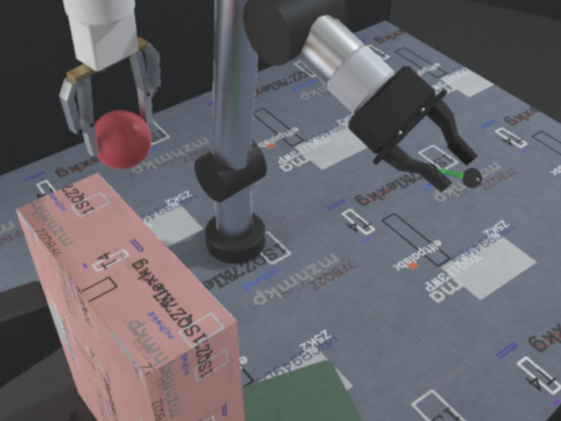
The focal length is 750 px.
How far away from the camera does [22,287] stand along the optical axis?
112.6cm

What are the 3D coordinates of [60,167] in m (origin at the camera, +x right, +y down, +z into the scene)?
(-0.391, -0.077, 1.349)

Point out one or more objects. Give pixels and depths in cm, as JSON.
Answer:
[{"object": "box", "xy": [132, 316], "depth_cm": 44.6}, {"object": "key", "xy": [466, 176], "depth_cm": 74.0}, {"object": "ball", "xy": [122, 139], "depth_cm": 82.3}]

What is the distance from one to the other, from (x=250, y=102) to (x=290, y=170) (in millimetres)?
366

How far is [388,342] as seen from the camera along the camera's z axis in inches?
41.70

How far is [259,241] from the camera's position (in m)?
1.165

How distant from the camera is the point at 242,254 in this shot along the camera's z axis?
1.156m

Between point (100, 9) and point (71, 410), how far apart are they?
0.363 metres

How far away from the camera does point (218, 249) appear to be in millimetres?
1156

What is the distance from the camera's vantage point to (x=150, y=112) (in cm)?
86.1

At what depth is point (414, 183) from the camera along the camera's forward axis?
1.307m

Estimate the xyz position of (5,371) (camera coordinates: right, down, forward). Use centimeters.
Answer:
(-32.7, 19.2, 90.0)

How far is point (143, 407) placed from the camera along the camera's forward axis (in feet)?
1.503
